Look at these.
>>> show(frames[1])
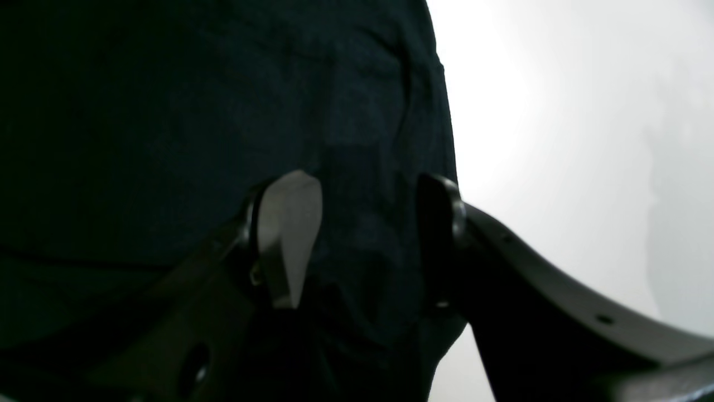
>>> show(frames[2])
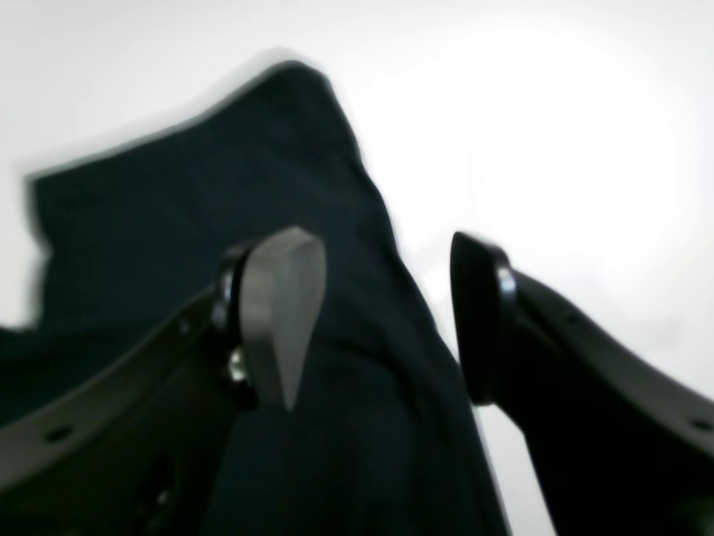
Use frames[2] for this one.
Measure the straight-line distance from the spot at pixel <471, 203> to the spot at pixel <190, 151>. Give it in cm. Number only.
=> 17
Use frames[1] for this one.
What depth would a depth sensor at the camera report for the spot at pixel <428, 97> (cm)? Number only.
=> 19
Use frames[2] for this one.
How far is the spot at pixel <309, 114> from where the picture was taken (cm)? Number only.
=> 25
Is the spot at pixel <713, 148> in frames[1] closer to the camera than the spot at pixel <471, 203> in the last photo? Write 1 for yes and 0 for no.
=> 0
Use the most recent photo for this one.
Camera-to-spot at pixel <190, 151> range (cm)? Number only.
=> 25
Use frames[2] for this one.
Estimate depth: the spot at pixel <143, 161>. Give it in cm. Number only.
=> 25
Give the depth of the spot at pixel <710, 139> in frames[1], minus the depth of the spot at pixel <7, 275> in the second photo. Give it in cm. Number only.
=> 4
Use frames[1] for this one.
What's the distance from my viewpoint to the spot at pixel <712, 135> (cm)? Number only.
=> 29
